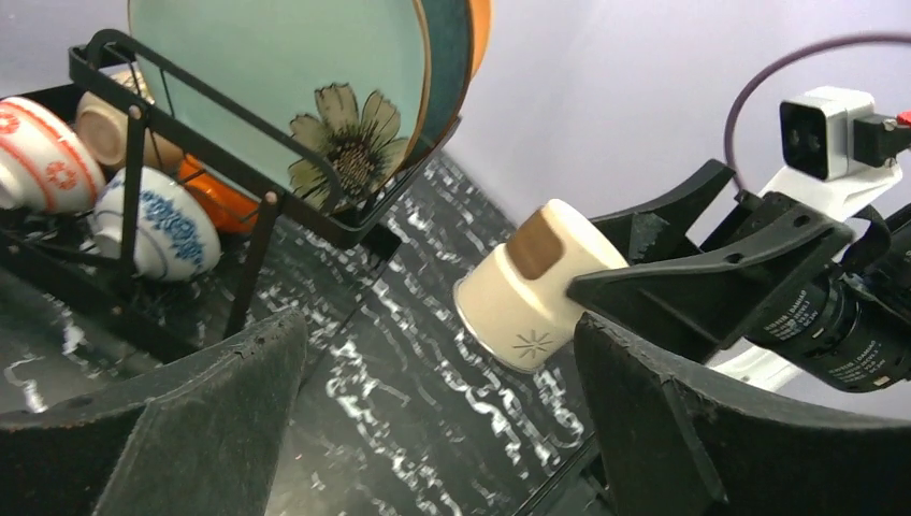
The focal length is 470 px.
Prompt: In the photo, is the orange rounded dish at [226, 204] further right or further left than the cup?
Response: right

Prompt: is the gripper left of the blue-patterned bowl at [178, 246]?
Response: no

